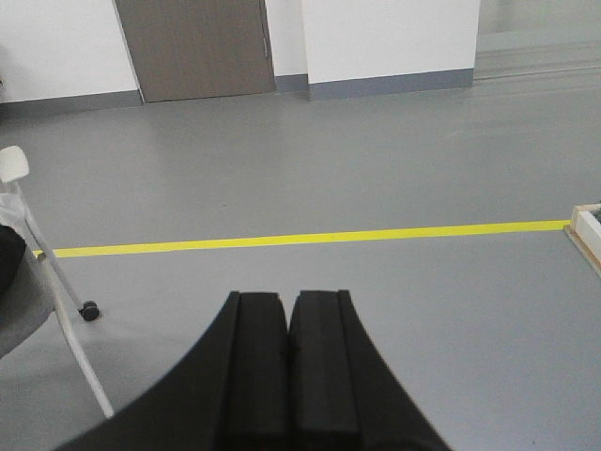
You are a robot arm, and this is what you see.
If you measured from the camera, how much farther would the brown door at (197, 47) be than the surface at (412, 365)? about 1.87 m
distance from camera to the surface at (566, 261)? about 1.40 m
Work out how far the surface at (69, 194) is from the camera's viewpoint. about 2.19 m
Let me know the depth of the surface at (452, 60). about 2.69 m
How far is the brown door at (197, 47) to the surface at (217, 134)? about 0.78 m
distance camera the surface at (217, 134) about 2.60 m
Please report the distance between the lens and the surface at (337, 47). about 2.70 m
